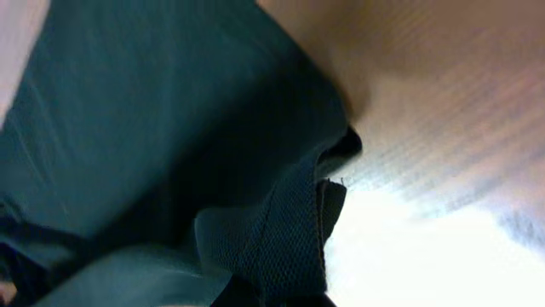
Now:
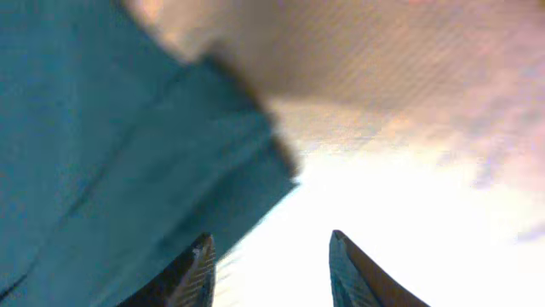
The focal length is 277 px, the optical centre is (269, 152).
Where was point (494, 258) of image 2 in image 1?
out of view
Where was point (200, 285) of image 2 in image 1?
on the gripper
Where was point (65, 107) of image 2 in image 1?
[166, 67]
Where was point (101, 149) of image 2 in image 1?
[195, 106]
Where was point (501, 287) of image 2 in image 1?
out of view
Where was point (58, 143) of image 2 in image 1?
[159, 100]
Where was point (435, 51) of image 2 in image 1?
out of view
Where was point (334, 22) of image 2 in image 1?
out of view
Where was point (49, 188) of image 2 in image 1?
[150, 139]
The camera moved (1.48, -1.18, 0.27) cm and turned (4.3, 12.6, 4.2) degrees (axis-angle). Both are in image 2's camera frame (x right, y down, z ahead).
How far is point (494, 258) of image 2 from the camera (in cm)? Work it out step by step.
Same point in image 1: out of view, so can't triangulate
Depth by eye ≈ 16.1 cm
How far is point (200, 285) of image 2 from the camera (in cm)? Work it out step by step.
Same point in image 1: it moves with the camera, so can't triangulate
Depth by eye ≈ 7.9 cm
